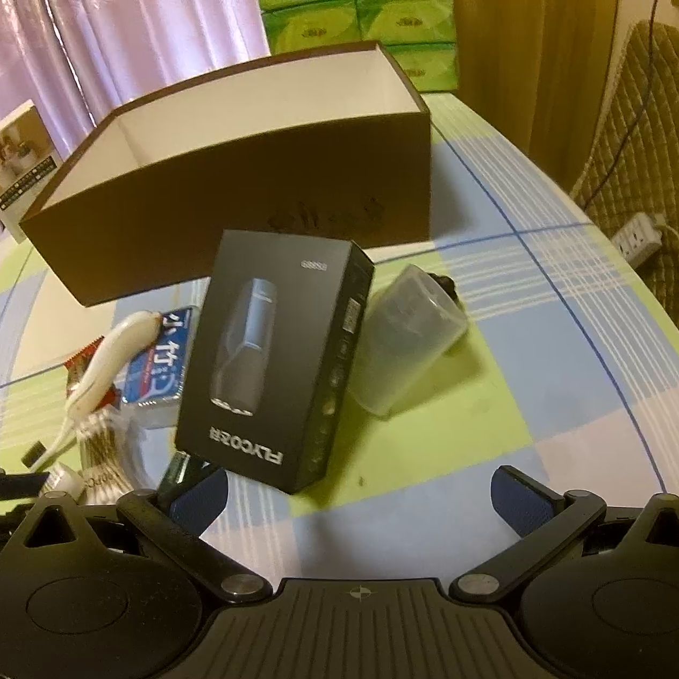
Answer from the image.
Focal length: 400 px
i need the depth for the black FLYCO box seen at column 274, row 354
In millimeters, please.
roughly 193 millimeters

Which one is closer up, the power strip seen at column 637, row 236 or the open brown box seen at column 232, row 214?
the open brown box

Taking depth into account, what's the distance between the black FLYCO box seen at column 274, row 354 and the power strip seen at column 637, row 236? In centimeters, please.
roughly 70.9 centimeters

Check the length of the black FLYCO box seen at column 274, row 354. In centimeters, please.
roughly 12.6 centimeters

